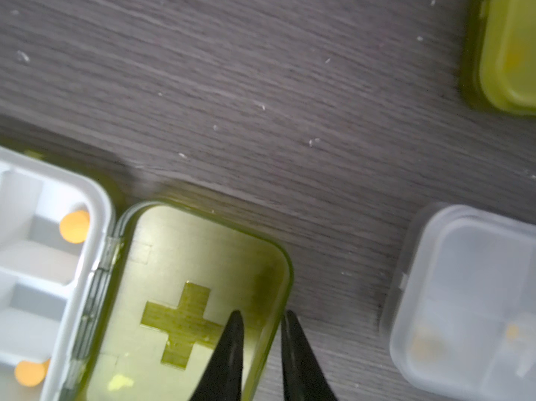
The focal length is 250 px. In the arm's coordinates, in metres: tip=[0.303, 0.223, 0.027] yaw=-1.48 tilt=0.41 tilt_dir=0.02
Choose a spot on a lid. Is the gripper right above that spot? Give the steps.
Lid: at (515, 321)
Where the gripper would land: (272, 321)
Offset right in the image: about 0.091 m
Offset up in the image: about 0.001 m
Image right, in the arm's axes = (cos(yaw), sin(yaw)) = (cos(-1.48), sin(-1.48)) = (0.091, -0.996)
Image up, in the arm's axes = (-sin(yaw), cos(yaw)) = (0.996, 0.091)
Move = offset right * image right + offset up * image up = 0.091 * (0.091, -0.996) + 0.001 * (0.996, 0.091) = (0.009, -0.091) m
New position = tip + move = (0.303, 0.223) + (0.009, -0.091) = (0.312, 0.132) m
Distance to move = sqrt(0.009^2 + (-0.091)^2) = 0.091 m
Lined up (within 0.02 m)? 0.091 >= 0.02, so no
